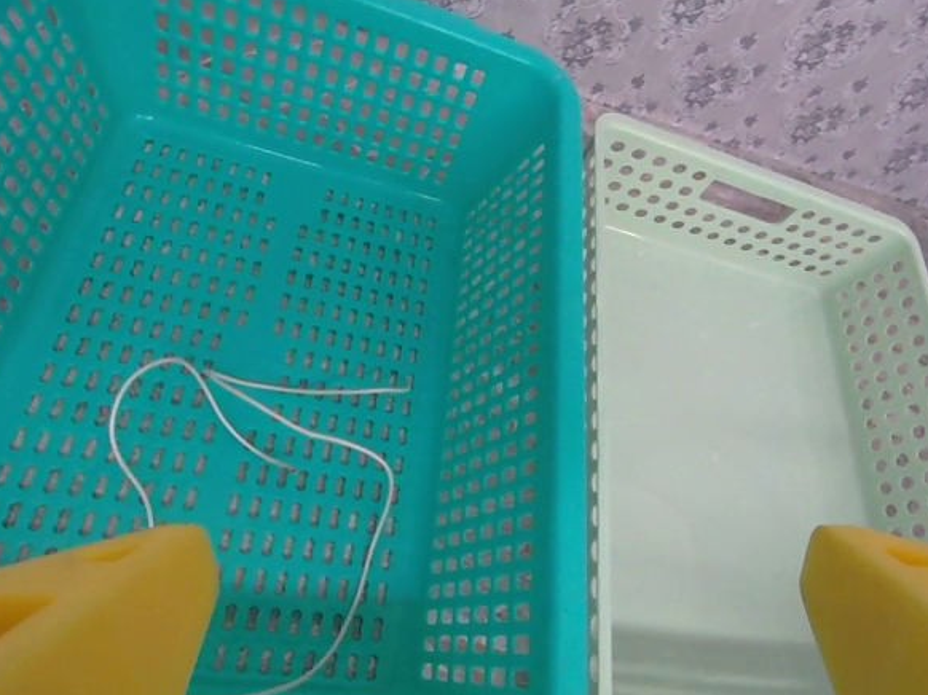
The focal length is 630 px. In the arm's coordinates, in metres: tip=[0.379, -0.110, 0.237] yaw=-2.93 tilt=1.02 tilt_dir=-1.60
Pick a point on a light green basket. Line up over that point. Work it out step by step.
Light green basket: at (780, 392)
Where the gripper would land: (322, 641)
Offset right in the picture ≈ 0.287 m
Offset up in the picture ≈ 0.162 m
Picture right, in the arm's axes = (cos(yaw), sin(yaw)) = (cos(-2.93), sin(-2.93)) = (-0.978, -0.210)
Picture up, in the arm's axes = (-sin(yaw), cos(yaw)) = (0.210, -0.978)
Move = offset right · picture right + offset up · picture up = 0.287 · (-0.978, -0.210) + 0.162 · (0.210, -0.978) = (-0.247, -0.219) m
Goal = tip + move = (0.379, -0.110) + (-0.247, -0.219) = (0.132, -0.329) m
Length of the move = √((-0.247)² + (-0.219)²) = 0.330 m
Already lined up (within 0.02 m)? 0.330 ≥ 0.02, so no
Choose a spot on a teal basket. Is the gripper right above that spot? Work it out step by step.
Teal basket: at (265, 169)
Where the gripper would land: (322, 641)
Offset right in the picture ≈ -0.069 m
Offset up in the picture ≈ 0.241 m
Picture right, in the arm's axes = (cos(yaw), sin(yaw)) = (cos(-2.93), sin(-2.93)) = (-0.978, -0.210)
Picture up, in the arm's axes = (-sin(yaw), cos(yaw)) = (0.210, -0.978)
Move = offset right · picture right + offset up · picture up = -0.069 · (-0.978, -0.210) + 0.241 · (0.210, -0.978) = (0.118, -0.221) m
Goal = tip + move = (0.379, -0.110) + (0.118, -0.221) = (0.497, -0.331) m
Length of the move = √(0.118² + (-0.221)²) = 0.251 m
Lined up (within 0.02 m)? 0.251 ≥ 0.02, so no
